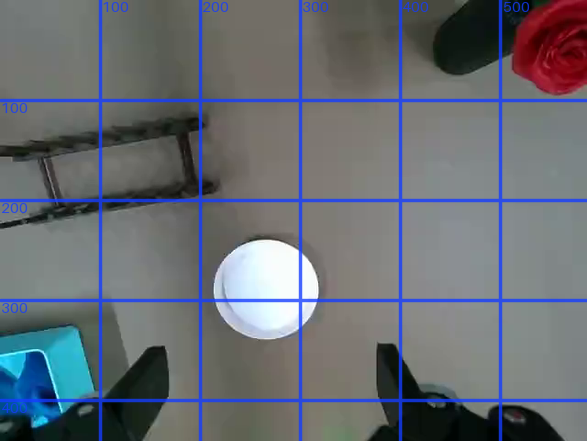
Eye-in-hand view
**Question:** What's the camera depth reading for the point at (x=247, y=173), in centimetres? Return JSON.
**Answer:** {"estimate_cm": 61.0}

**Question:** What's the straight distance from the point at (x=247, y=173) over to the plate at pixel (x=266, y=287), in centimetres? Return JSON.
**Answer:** {"estimate_cm": 20.7}

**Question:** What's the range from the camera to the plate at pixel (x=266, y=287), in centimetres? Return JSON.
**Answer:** {"estimate_cm": 64.5}

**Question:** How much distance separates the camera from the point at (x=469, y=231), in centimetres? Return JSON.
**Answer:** {"estimate_cm": 64.0}

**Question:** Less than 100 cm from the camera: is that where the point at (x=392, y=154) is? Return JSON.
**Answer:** {"estimate": true}

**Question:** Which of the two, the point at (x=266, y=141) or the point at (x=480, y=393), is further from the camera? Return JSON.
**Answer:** {"estimate": "point at (x=480, y=393)"}

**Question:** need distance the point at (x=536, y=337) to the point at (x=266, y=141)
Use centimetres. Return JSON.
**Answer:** {"estimate_cm": 63.3}

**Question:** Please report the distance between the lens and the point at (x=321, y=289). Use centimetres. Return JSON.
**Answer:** {"estimate_cm": 65.0}

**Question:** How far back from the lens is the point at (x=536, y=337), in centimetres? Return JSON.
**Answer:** {"estimate_cm": 68.1}

